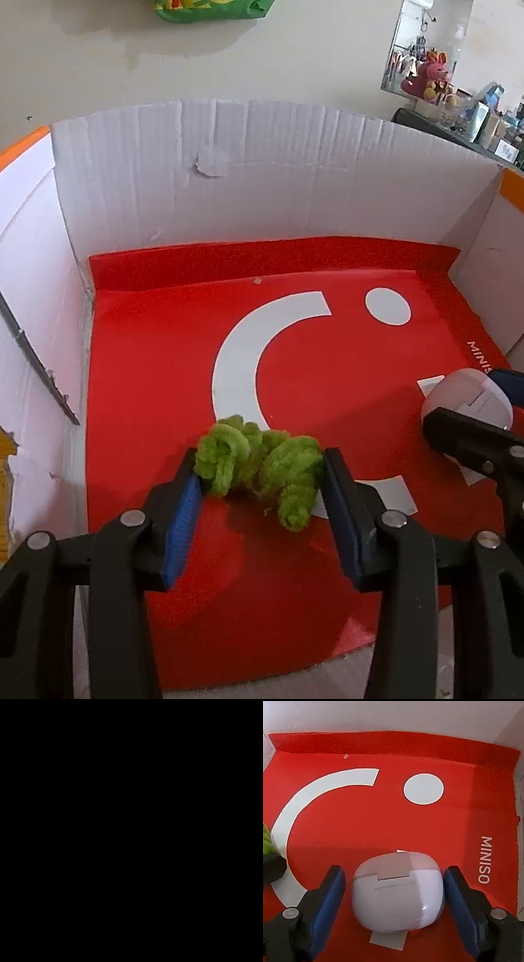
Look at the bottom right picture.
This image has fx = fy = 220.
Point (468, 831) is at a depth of 14.8cm.
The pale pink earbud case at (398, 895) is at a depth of 10.1cm.
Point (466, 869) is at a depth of 13.4cm.
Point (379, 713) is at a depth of 16.0cm.
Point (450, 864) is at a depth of 13.7cm.
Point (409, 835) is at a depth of 15.3cm.
